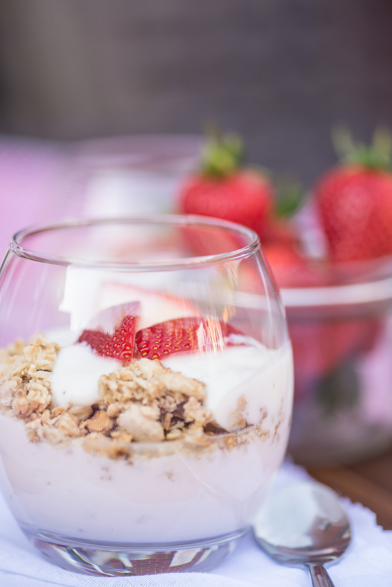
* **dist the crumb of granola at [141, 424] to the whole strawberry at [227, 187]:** 16.6cm
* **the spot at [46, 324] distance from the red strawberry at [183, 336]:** 3.8cm
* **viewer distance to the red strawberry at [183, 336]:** 21.7cm
